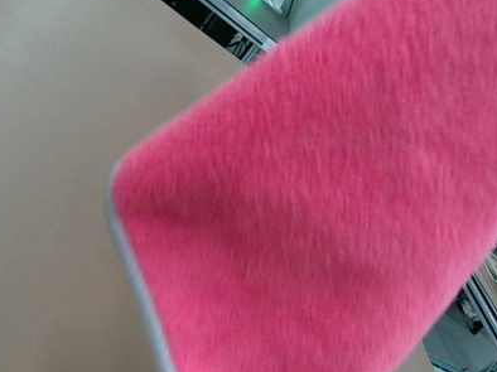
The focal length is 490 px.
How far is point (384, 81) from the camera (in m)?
0.167
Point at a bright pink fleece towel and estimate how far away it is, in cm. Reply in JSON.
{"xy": [303, 222], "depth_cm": 17.5}
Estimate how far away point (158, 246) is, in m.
0.188
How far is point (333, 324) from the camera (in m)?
0.182
